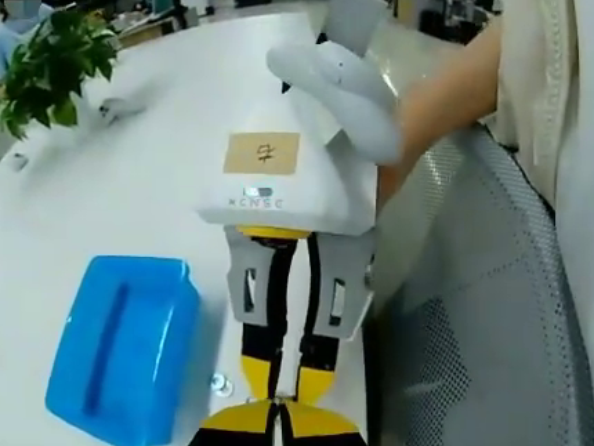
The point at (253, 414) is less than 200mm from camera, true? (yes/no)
yes
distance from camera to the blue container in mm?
234mm
